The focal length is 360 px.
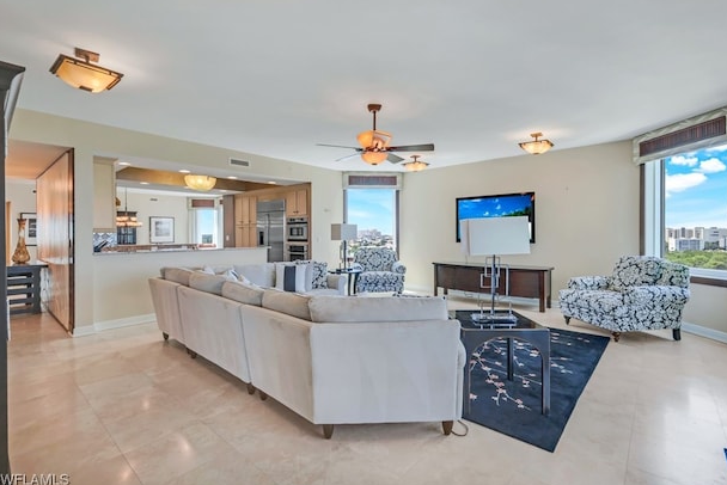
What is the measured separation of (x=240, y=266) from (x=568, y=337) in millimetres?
4297

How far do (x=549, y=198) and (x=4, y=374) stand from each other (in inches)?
264

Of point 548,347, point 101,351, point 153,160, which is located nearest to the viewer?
point 548,347

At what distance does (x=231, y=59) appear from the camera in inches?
112

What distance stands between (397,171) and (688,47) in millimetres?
5431

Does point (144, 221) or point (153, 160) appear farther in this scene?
point (144, 221)

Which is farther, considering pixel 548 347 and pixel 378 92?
pixel 378 92

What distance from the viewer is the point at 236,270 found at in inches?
193

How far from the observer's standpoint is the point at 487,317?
2821 millimetres

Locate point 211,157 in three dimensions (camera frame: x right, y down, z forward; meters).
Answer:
(-2.37, -1.33, 5.65)

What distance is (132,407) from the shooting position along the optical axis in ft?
8.73

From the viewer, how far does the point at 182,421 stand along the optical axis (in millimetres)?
2477

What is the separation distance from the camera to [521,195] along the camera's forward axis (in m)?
6.36

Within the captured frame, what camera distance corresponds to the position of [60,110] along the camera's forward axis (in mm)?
4063

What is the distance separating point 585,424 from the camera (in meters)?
2.36

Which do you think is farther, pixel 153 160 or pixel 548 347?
pixel 153 160

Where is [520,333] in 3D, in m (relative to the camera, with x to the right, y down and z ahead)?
(1.10, 0.64, 2.51)

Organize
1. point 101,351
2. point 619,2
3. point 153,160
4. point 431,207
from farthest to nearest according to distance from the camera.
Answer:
point 431,207 → point 153,160 → point 101,351 → point 619,2

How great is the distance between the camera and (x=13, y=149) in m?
4.47

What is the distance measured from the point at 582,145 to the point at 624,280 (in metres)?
2.23

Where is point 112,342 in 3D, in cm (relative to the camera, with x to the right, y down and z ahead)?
(-289, 115, 423)

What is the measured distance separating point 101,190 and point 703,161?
317 inches

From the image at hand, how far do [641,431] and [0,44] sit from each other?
5118 millimetres
